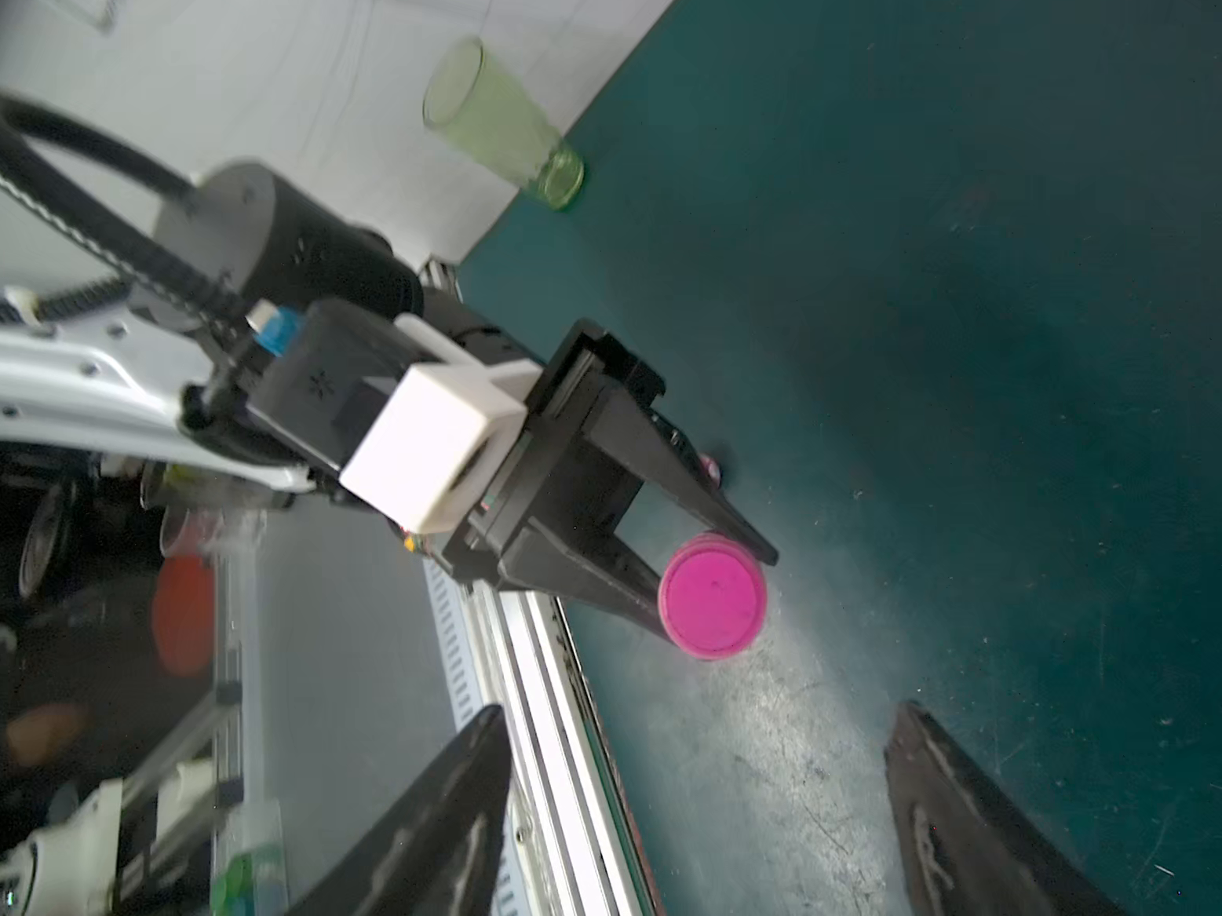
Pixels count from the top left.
Does the pink lid near <712, 590> measure less than 2 inches from side to side?
Yes.
Need depth of the pink lid near <712, 590> from the camera. Use inches. Digits only.
6.2
